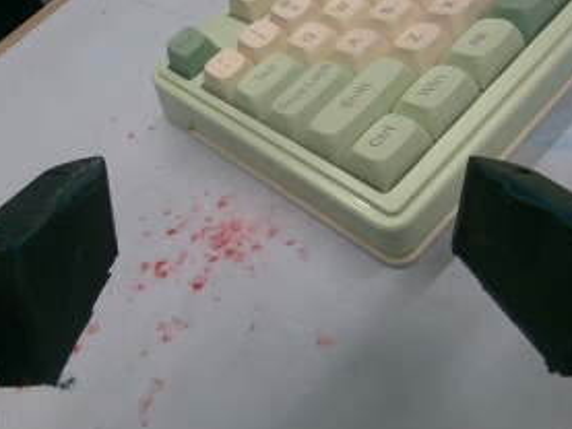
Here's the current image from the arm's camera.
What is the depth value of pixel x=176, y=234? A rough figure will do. 0.18 m
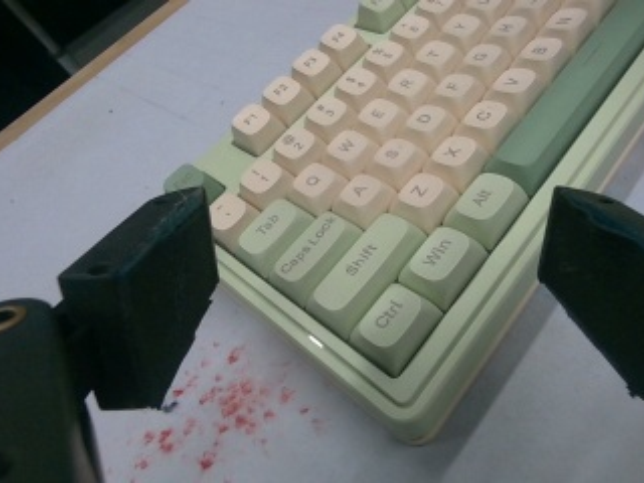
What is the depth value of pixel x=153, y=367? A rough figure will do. 0.08 m
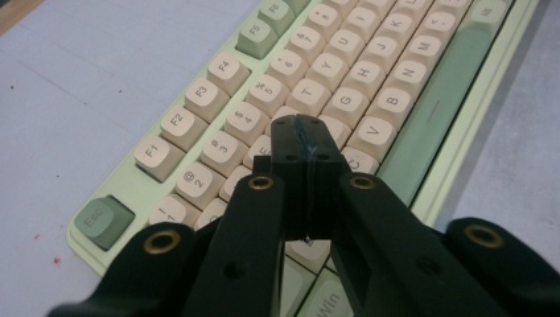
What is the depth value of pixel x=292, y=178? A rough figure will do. 0.09 m
